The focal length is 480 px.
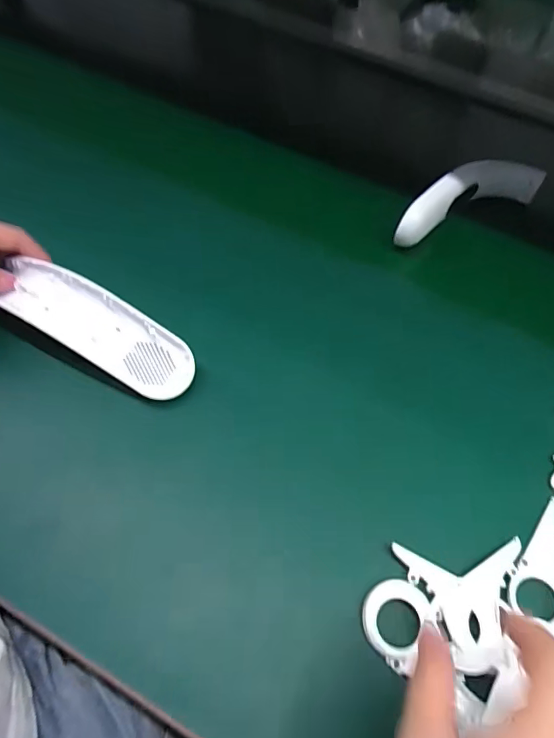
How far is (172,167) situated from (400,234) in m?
0.287

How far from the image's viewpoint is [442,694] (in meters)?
0.211

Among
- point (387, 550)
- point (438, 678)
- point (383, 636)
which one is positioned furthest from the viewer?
point (387, 550)

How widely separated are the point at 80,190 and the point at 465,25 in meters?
1.595

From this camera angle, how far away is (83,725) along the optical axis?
37.0 cm

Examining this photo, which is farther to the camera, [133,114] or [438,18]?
[438,18]

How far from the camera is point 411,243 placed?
49.5 centimetres

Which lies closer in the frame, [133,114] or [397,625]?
[397,625]

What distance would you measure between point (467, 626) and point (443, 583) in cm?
2.7

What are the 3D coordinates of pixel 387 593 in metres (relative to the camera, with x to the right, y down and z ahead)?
(0.071, 0.142, 0.300)

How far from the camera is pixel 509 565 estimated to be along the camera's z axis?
31.0 cm

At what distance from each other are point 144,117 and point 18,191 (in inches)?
6.93

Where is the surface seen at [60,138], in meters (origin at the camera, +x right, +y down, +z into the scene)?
(-0.254, -0.271, 0.568)

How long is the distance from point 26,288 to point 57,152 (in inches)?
10.66

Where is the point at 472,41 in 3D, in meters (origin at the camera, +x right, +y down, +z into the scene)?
(0.630, -1.051, 1.508)

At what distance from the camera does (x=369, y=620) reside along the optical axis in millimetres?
294

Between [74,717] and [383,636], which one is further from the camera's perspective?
[74,717]

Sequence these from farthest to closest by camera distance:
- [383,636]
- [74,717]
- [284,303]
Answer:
1. [284,303]
2. [74,717]
3. [383,636]

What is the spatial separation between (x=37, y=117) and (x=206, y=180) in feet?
0.678

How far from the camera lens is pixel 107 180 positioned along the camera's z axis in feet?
1.912

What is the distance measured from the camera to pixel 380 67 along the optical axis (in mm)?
741

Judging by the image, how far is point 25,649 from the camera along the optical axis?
418mm

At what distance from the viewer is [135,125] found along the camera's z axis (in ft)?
1.922
